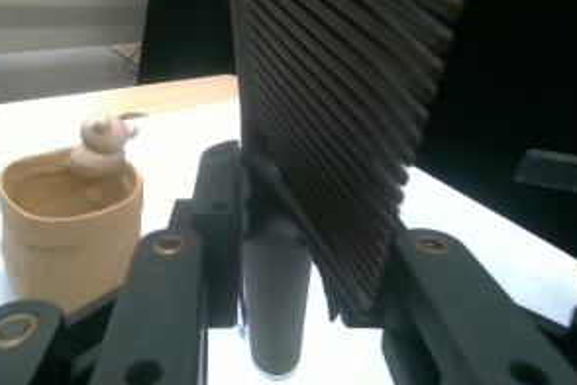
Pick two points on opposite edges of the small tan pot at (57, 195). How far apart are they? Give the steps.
Real size ≈ 7.0 cm
Edge pixels: (2, 229), (138, 229)
Size in the image = 138 − 2 = 136 px
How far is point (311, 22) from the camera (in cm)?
6.3
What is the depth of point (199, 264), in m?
0.067
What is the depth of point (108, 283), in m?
0.251
